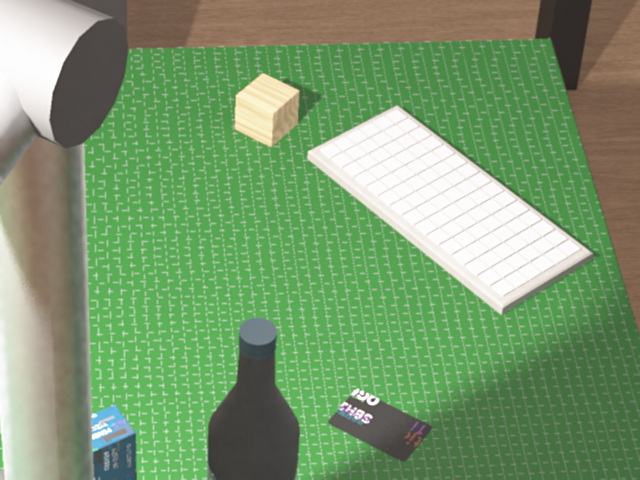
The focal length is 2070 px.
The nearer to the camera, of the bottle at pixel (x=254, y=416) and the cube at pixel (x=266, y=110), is the bottle.
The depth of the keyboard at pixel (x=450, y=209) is 2.17 m.
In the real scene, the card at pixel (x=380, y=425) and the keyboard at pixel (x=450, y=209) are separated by 0.30 m, point to point.
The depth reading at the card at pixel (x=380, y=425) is 1.96 m.
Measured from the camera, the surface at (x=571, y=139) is 2.29 m away.
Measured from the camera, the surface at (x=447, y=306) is 2.09 m away.
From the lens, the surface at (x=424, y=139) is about 2.25 m away.
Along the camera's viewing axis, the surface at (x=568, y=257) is 2.13 m out.
